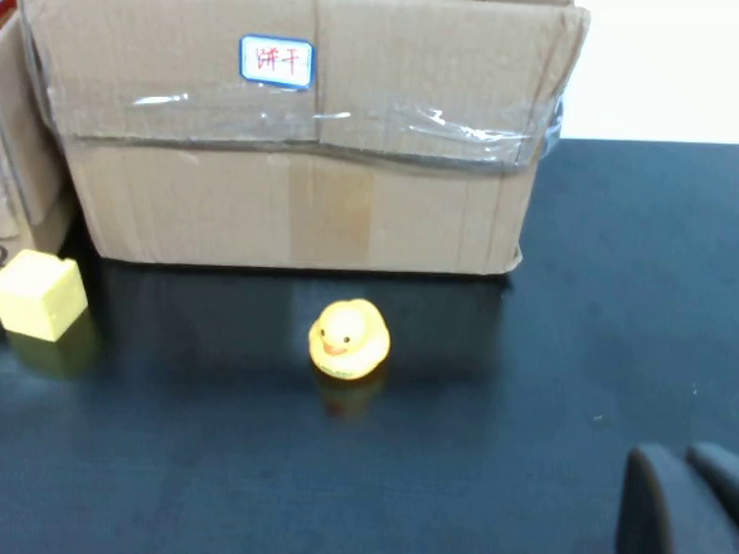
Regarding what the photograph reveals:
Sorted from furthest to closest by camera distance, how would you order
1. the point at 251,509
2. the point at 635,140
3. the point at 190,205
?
the point at 635,140 > the point at 190,205 > the point at 251,509

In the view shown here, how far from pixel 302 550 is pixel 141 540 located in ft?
0.253

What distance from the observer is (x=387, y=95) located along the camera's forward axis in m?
0.425

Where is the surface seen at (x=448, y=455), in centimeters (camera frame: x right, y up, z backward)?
(4.3, -9.7, -41.4)

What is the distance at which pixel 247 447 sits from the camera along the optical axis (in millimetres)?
411

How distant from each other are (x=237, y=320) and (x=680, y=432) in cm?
27.3

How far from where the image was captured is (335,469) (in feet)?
1.323

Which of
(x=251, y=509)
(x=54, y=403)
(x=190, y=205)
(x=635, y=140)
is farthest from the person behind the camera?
(x=635, y=140)

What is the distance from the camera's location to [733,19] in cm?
64.4

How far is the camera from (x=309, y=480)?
1.303 ft

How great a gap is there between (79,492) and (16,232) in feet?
0.567

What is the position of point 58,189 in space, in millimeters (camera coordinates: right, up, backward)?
(-202, 57, -503)

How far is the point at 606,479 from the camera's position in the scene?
1.340 feet

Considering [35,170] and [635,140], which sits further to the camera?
[635,140]

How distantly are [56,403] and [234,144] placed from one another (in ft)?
0.583

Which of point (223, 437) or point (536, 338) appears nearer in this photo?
point (223, 437)

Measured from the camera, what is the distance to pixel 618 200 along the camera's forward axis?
2.015ft

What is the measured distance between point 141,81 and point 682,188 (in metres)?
0.438

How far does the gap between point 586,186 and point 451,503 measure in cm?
33.1

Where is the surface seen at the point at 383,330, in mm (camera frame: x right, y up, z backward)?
(8, -32, -456)

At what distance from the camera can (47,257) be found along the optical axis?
18.45 inches

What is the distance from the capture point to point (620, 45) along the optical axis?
65.9 cm

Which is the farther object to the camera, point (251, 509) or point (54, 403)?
point (54, 403)
